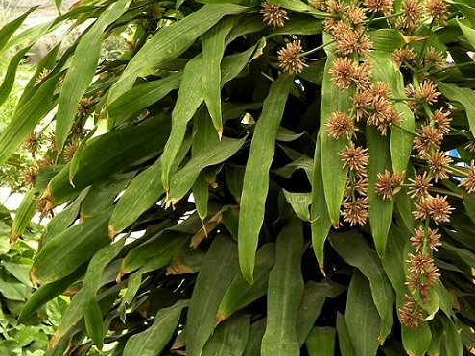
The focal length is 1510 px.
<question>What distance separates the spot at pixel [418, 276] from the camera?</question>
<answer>3.66 m</answer>
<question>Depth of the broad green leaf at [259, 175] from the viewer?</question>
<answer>3.75 m</answer>
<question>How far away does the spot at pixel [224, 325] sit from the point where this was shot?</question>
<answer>3.89 m</answer>
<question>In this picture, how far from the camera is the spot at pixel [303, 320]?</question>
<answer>3.89 m</answer>
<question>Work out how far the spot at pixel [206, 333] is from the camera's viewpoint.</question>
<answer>3.82 m</answer>
